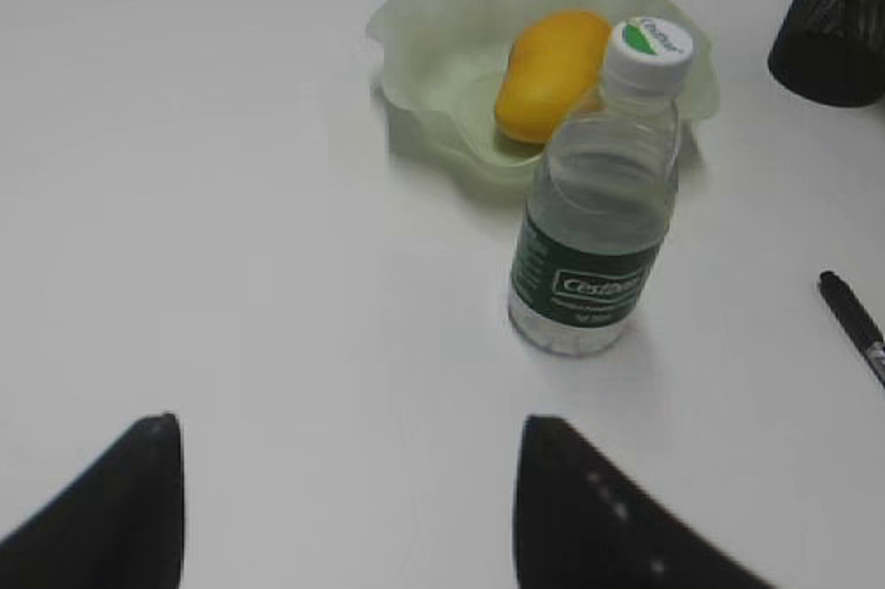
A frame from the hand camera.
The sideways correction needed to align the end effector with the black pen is 262 millimetres to the right.
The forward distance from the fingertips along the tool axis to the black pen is 320 millimetres.
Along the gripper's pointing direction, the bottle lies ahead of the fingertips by 244 millimetres.
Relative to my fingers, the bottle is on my right.
